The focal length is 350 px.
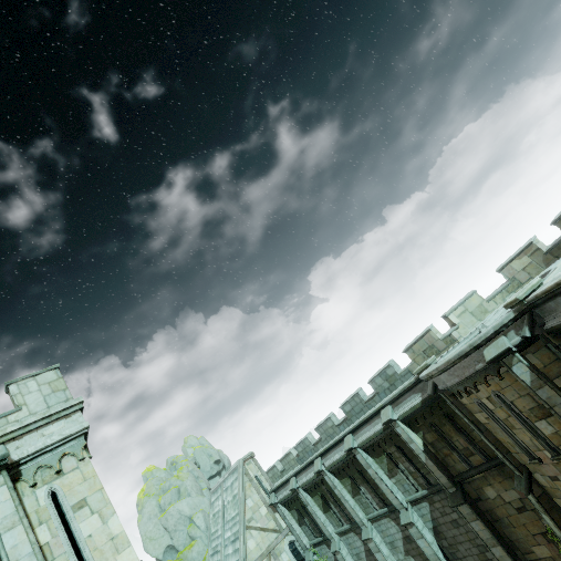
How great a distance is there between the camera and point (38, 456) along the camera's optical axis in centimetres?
802

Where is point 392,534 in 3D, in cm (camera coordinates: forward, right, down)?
(1961, 637, 1465)

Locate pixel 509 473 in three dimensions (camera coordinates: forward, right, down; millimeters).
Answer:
(14743, 9637, 8190)

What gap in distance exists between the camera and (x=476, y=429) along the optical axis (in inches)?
531

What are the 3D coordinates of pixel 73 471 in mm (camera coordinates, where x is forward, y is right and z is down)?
(8205, -5039, 4687)

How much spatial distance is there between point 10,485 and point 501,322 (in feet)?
44.3

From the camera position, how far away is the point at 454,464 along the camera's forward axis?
1642 centimetres

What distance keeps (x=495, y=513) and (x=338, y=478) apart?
8988 millimetres

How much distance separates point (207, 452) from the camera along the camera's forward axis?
190 feet

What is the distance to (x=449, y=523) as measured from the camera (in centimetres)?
1696

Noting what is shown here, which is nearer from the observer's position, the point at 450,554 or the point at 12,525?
the point at 12,525

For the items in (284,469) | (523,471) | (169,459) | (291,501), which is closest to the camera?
(523,471)

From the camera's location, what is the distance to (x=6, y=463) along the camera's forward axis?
746cm

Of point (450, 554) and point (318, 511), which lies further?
point (318, 511)

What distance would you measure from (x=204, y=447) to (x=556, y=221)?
5826 cm

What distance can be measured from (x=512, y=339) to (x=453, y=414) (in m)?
6.66

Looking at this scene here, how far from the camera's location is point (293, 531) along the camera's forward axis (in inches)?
1008

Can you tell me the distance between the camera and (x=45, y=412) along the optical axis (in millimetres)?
8521

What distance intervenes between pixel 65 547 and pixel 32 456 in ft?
7.04

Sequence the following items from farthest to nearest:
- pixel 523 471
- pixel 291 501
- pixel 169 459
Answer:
pixel 169 459, pixel 291 501, pixel 523 471

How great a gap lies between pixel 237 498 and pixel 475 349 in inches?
920

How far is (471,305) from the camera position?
19432 mm

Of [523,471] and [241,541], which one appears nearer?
[523,471]
